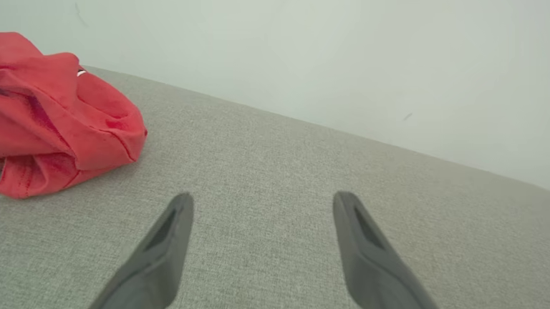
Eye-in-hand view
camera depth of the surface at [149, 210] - 24.4 cm
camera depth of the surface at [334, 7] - 57.2 cm
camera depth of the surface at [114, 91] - 28.4 cm
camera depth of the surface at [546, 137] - 65.4 cm
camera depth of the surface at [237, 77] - 62.2 cm
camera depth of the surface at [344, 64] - 60.9 cm
